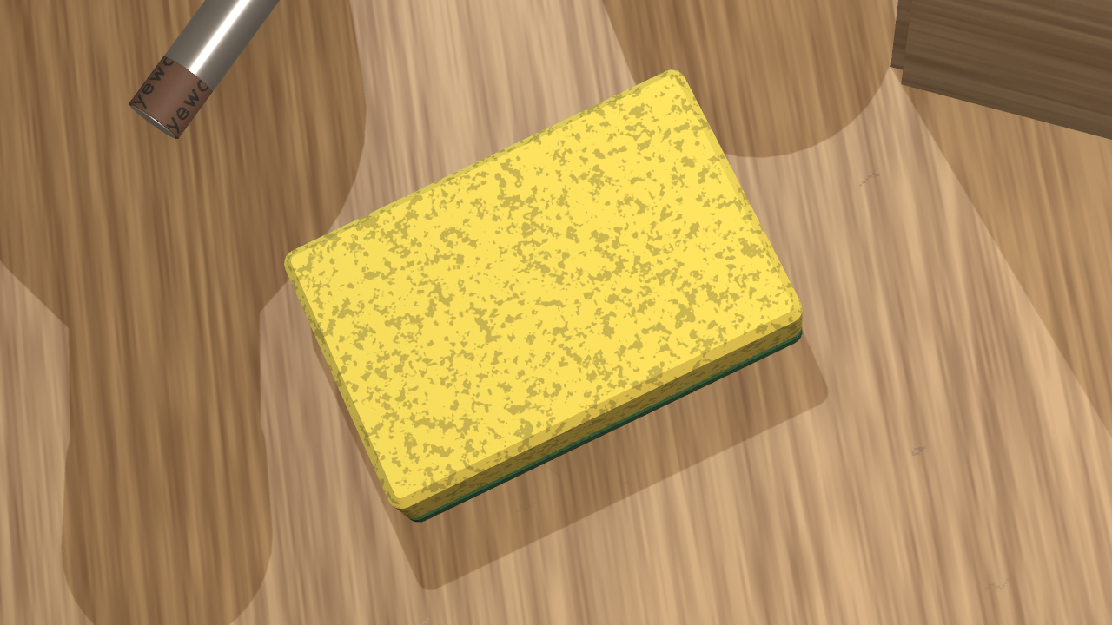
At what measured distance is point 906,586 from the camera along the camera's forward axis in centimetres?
47.0

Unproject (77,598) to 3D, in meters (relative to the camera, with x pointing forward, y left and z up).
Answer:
(0.491, 0.110, -0.066)

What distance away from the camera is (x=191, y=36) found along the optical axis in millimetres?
505

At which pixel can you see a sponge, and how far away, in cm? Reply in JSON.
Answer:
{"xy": [544, 297], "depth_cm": 47.0}

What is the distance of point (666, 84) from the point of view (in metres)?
0.478

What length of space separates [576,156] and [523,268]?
28 mm

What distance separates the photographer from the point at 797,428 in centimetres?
48.1

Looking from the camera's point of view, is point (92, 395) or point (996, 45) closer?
point (996, 45)

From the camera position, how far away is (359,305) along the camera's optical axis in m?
0.474

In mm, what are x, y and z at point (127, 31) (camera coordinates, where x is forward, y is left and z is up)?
(523, 105, 69)

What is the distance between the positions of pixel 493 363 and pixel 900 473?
0.094 meters

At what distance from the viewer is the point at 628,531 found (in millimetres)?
480

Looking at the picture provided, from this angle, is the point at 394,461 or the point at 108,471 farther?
the point at 108,471

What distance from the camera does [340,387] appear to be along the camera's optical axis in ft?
1.546

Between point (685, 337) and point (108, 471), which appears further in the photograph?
point (108, 471)

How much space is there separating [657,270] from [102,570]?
0.146 meters

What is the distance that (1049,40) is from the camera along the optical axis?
44.4cm

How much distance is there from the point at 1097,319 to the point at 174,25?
23.1cm
